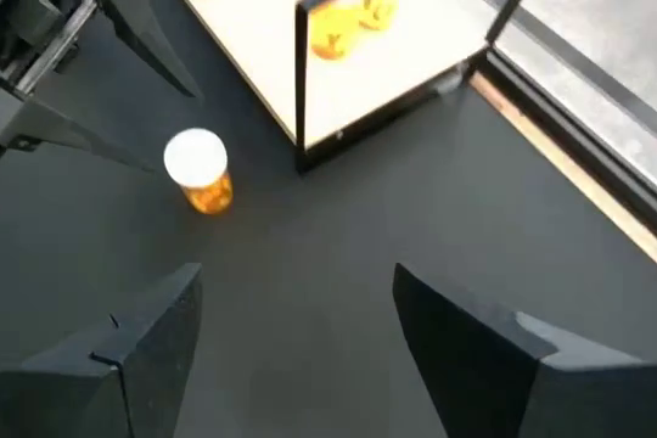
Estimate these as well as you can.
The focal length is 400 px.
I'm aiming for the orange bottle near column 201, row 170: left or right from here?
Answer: Left
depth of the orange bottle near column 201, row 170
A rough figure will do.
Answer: 289 mm
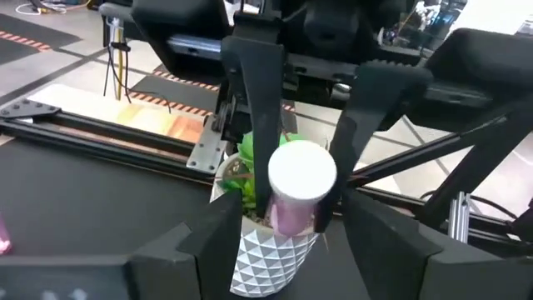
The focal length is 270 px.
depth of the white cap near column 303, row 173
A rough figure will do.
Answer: 99 mm
